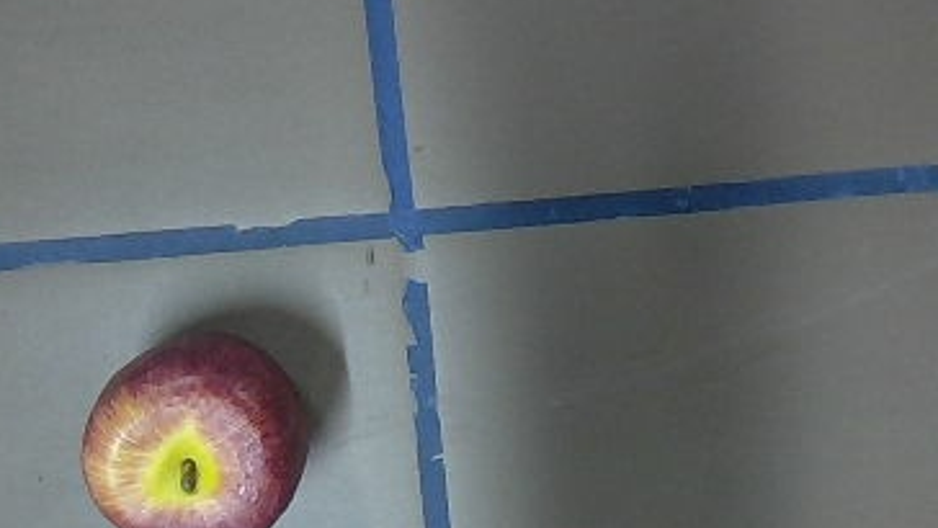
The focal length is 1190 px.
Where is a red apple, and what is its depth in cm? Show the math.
Location: (194, 436)
Opposite edges: (117, 526), (277, 366)
Apparent size = √((277 − 117)² + (526 − 366)²) = 226 px
Real size ≈ 7.6 cm
Distance = focal length × real size / apparent size = 1190 × 7.6 / 226 = 40.0 cm
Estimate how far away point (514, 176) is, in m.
0.442
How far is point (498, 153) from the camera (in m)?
0.440
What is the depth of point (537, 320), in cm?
45.4
